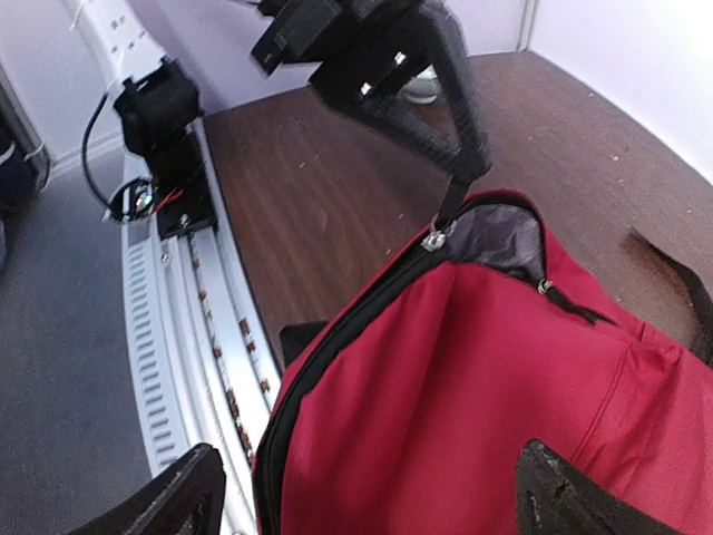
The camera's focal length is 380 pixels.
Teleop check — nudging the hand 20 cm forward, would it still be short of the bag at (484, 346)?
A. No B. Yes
A. No

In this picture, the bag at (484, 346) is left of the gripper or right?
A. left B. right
B. right

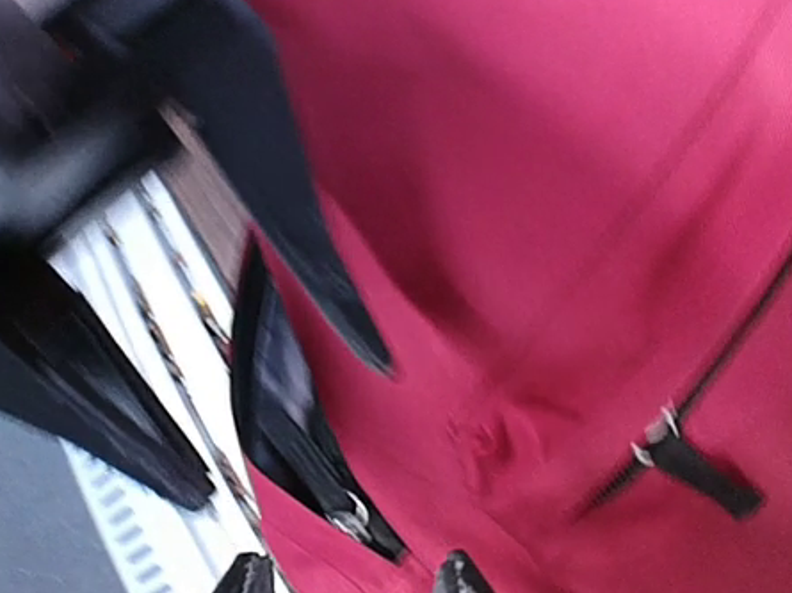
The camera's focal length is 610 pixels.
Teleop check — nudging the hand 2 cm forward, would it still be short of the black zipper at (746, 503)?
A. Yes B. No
A. Yes

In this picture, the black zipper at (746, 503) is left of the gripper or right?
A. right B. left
A. right

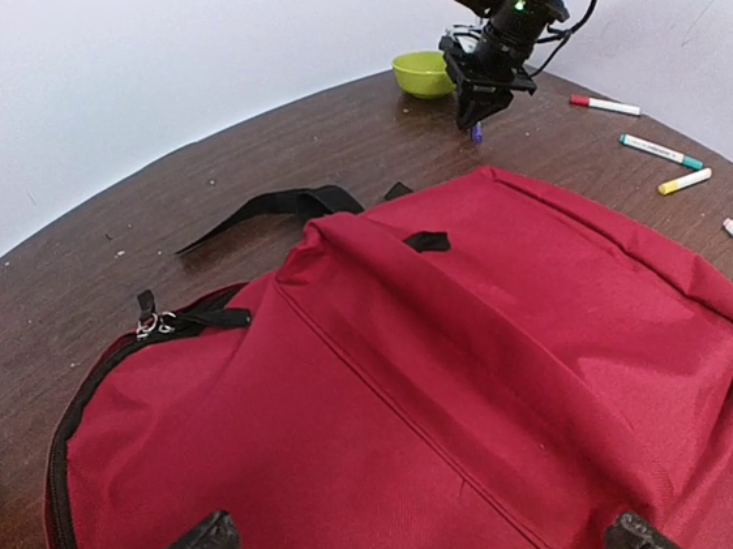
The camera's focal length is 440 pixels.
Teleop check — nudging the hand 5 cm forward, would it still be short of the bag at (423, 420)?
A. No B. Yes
B. Yes

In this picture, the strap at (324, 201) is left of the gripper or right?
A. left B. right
A. left

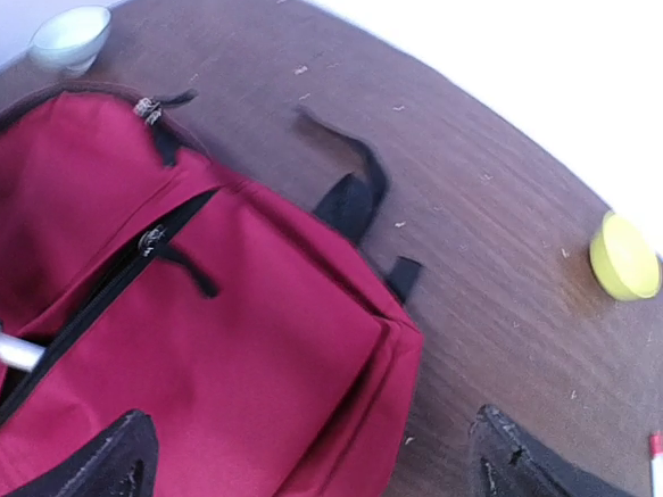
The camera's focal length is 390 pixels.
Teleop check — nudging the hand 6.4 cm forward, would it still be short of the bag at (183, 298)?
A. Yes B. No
A. Yes

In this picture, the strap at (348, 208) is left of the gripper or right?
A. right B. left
A. right

